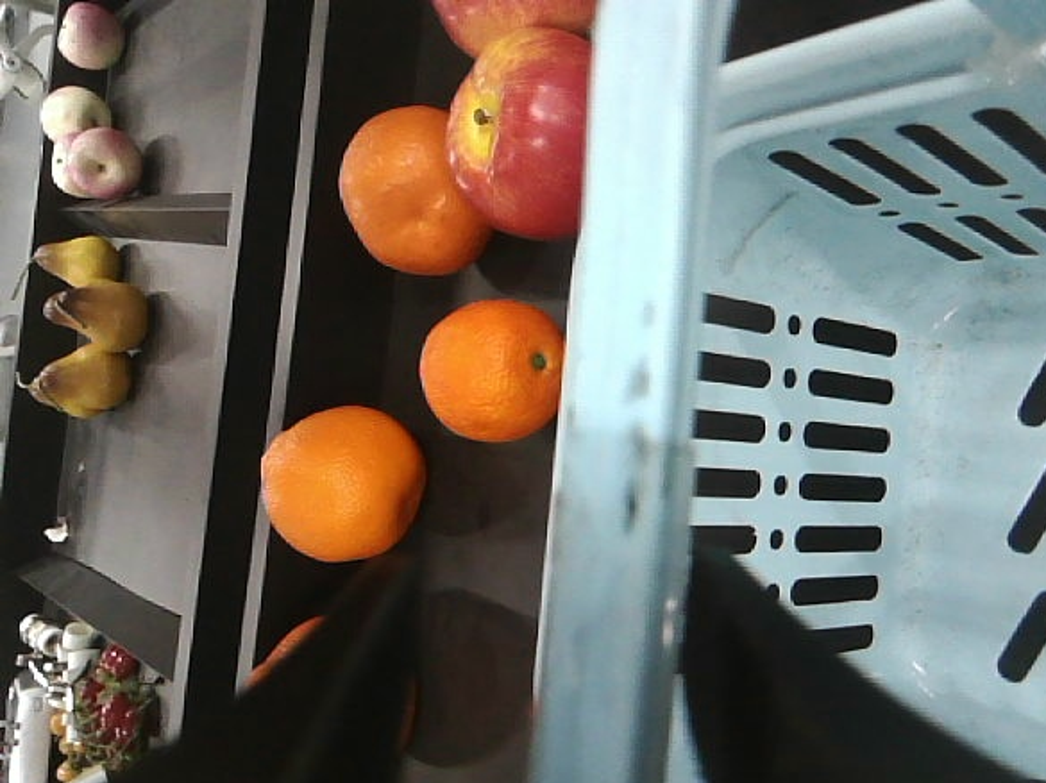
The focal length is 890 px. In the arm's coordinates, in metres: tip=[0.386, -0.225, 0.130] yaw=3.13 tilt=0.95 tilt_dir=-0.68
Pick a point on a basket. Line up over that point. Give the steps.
Basket: pixel (855, 320)
Going straight down, the gripper lands at: (555, 612)
Offset right in the image ≈ -0.048 m (as if seen from straight overhead; perspective puts the point's pixel right of the landing spot)
Offset up in the image ≈ 0.078 m
Image right, in the arm's axes = (cos(yaw), sin(yaw)) = (cos(3.13), sin(3.13)) = (-1.000, 0.012)
Image up, in the arm's axes = (-sin(yaw), cos(yaw)) = (-0.012, -1.000)
Move = offset right * image right + offset up * image up = -0.048 * (-1.000, 0.012) + 0.078 * (-0.012, -1.000) = (0.047, -0.079) m
New position = tip + move = (0.386, -0.225) + (0.047, -0.079) = (0.433, -0.304) m
Distance to move = sqrt(0.047^2 + (-0.079)^2) = 0.092 m
Lined up to begin with (within 0.02 m)? 0.092 >= 0.02, so no
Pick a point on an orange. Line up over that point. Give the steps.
Orange: pixel (412, 215)
Going straight down, the gripper lands at: (555, 612)
Offset right in the image ≈ -0.286 m
Offset up in the image ≈ 0.174 m
Image right, in the arm's axes = (cos(yaw), sin(yaw)) = (cos(3.13), sin(3.13)) = (-1.000, 0.012)
Image up, in the arm's axes = (-sin(yaw), cos(yaw)) = (-0.012, -1.000)
Move = offset right * image right + offset up * image up = -0.286 * (-1.000, 0.012) + 0.174 * (-0.012, -1.000) = (0.284, -0.177) m
New position = tip + move = (0.386, -0.225) + (0.284, -0.177) = (0.670, -0.402) m
Distance to move = sqrt(0.284^2 + (-0.177)^2) = 0.335 m
Lined up to begin with (within 0.02 m)? 0.335 >= 0.02, so no
